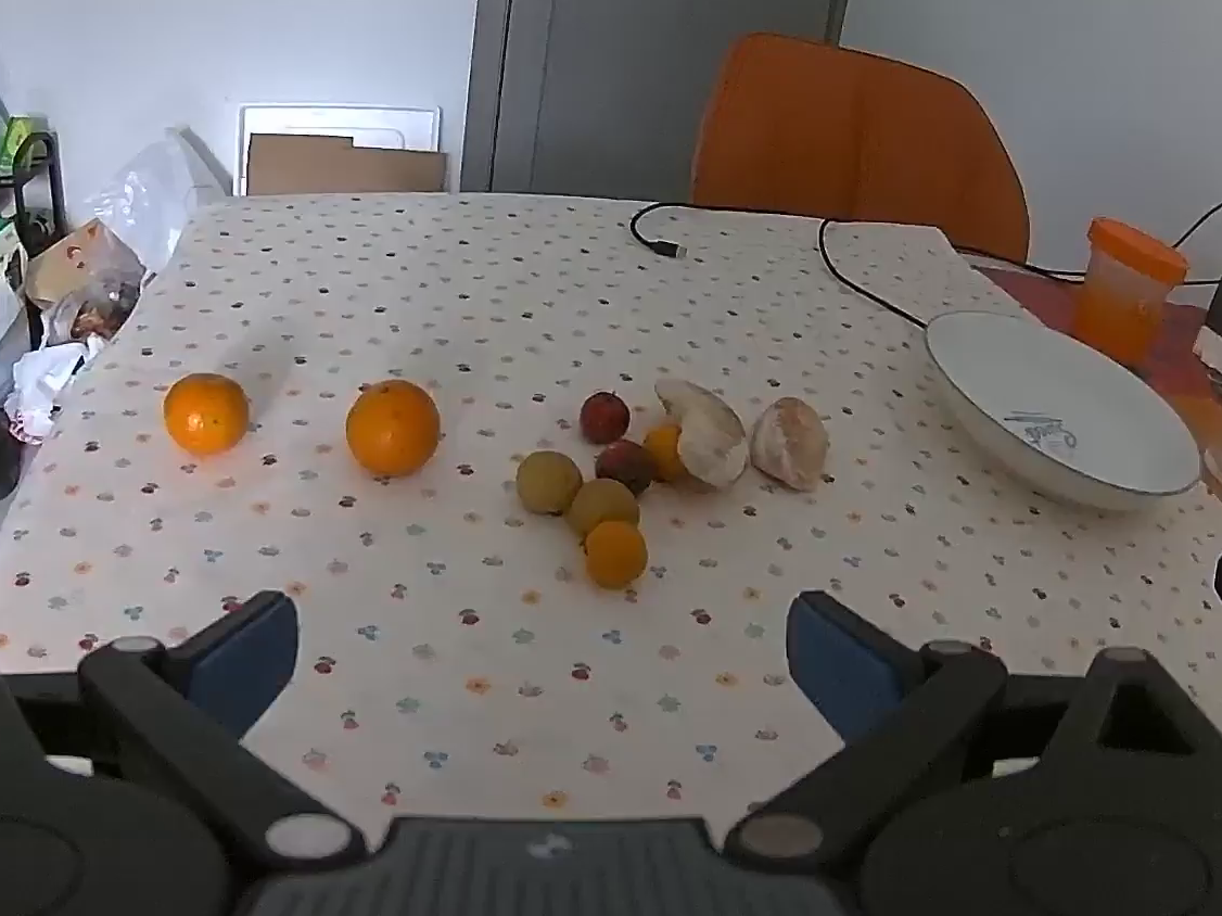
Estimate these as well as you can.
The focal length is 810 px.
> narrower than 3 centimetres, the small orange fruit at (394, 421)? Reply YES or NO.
NO
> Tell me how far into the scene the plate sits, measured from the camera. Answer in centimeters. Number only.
46.8
